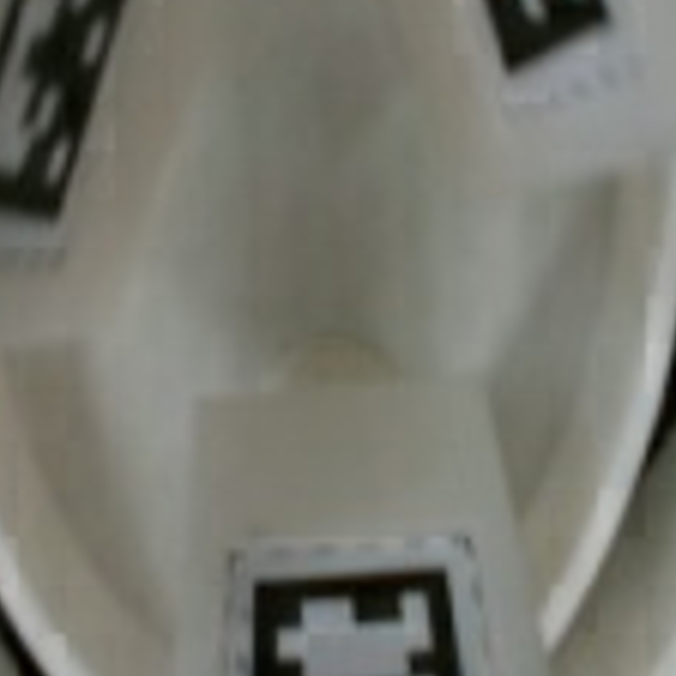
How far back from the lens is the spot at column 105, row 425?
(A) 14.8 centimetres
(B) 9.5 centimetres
A
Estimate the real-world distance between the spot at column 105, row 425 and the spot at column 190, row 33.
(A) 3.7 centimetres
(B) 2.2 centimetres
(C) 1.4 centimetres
A
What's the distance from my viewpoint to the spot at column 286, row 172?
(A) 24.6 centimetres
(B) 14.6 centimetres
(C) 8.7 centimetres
B
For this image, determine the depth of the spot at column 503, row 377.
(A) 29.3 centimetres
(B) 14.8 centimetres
B
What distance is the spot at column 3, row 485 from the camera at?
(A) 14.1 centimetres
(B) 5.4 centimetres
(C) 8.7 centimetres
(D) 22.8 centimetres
A
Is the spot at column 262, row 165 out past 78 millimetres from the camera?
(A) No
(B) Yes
B
